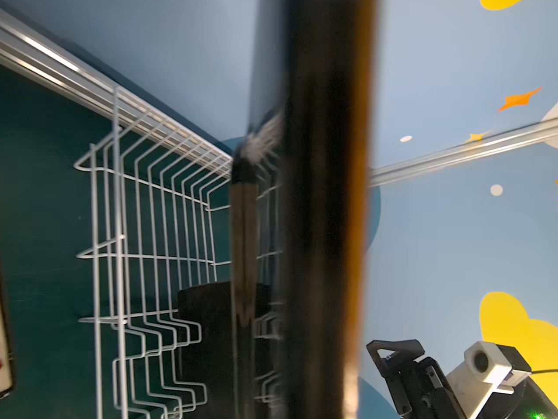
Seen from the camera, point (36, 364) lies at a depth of 28.0 cm.
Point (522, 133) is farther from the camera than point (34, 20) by 44.6 cm.
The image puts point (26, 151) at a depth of 32.8 cm.
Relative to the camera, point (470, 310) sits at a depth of 74.4 cm.
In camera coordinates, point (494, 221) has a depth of 76.1 cm.
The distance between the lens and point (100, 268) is 37.0 cm.
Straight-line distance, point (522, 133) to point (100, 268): 92.6 cm.
